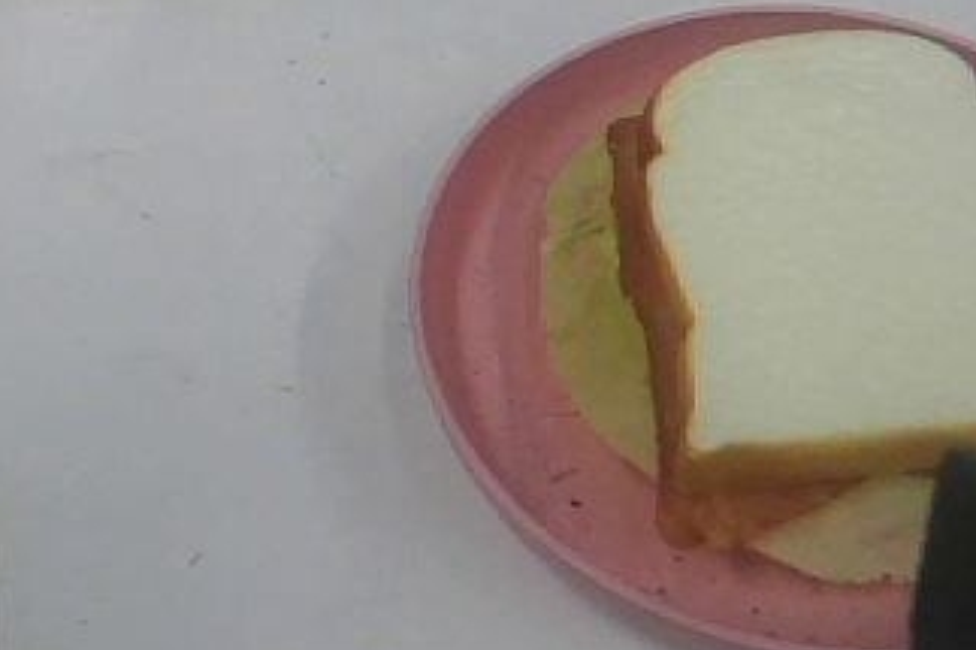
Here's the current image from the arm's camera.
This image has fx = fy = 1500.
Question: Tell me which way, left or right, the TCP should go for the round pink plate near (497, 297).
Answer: right

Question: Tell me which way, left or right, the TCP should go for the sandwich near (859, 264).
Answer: right

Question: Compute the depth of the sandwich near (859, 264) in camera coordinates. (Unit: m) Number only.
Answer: 0.375

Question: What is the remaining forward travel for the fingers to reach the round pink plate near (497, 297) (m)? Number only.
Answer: 0.287

